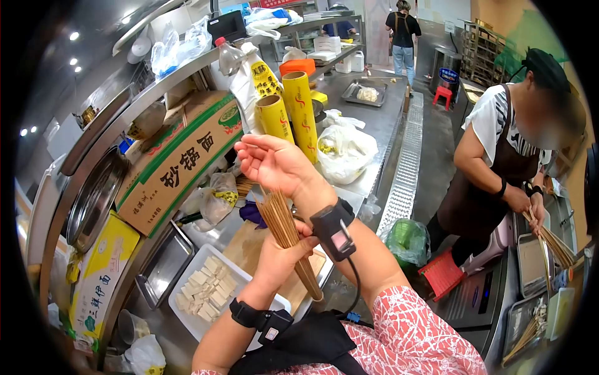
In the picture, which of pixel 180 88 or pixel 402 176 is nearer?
pixel 180 88

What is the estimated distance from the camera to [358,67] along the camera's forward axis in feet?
5.14

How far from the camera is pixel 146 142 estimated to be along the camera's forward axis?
45.1 cm

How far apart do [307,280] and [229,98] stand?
51.5 centimetres

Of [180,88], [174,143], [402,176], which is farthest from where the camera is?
[402,176]

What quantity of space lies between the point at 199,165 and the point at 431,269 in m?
1.31

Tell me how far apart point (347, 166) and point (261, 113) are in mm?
357

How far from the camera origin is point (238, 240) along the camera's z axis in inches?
27.02

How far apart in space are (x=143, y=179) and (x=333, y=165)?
61.7 centimetres

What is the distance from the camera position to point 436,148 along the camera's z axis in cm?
191.0

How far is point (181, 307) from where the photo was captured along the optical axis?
430 mm

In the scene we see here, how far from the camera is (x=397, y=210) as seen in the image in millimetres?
1605

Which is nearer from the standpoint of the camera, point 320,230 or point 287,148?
point 320,230

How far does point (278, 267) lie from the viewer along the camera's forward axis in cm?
25.0

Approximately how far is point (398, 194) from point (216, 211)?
160.1cm

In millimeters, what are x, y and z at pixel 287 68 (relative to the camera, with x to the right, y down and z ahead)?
(-101, -637, 845)

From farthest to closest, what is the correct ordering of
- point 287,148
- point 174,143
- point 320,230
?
point 174,143, point 287,148, point 320,230

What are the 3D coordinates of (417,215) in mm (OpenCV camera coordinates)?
(1076, 226, 1642)

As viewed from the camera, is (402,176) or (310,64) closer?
(310,64)

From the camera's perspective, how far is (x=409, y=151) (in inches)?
81.96

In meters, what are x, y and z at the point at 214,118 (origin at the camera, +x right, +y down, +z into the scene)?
(-0.256, -0.203, 0.460)

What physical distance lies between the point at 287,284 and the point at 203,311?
309 mm

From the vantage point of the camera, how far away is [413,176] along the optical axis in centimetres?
186.8
